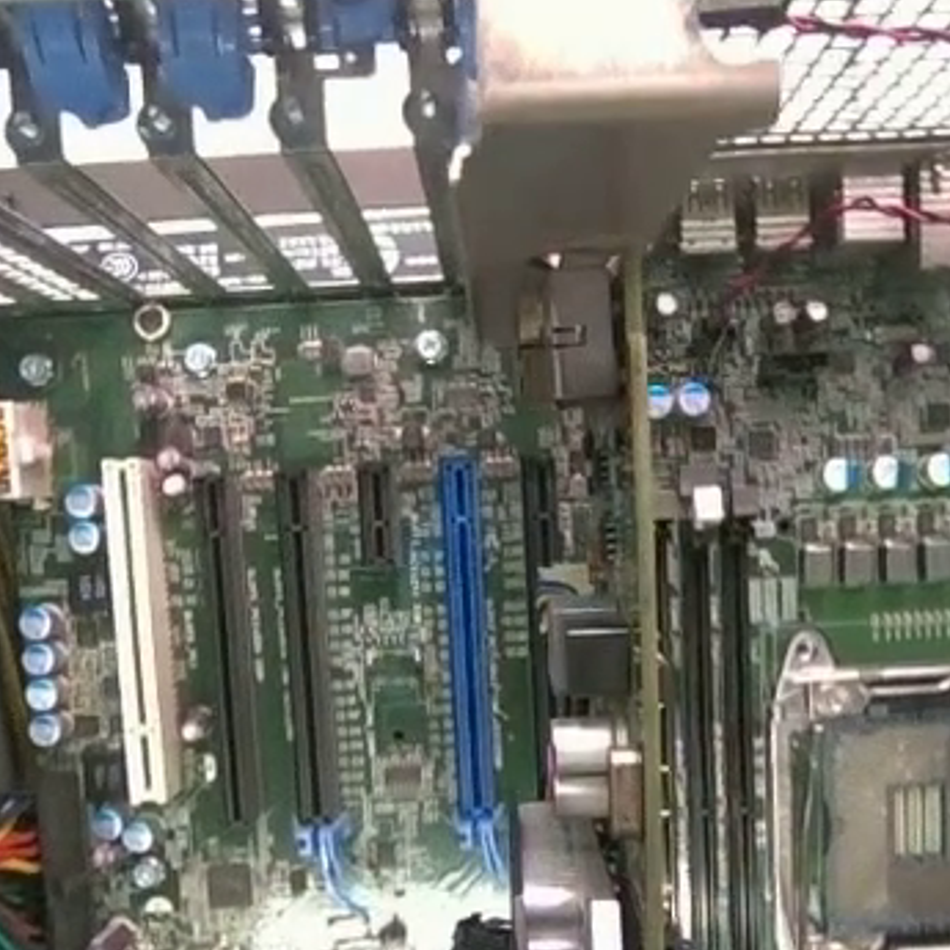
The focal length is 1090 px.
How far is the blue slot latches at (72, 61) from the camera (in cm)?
15.9
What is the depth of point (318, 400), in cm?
27.6
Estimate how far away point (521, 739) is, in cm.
28.1
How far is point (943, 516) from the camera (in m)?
0.278
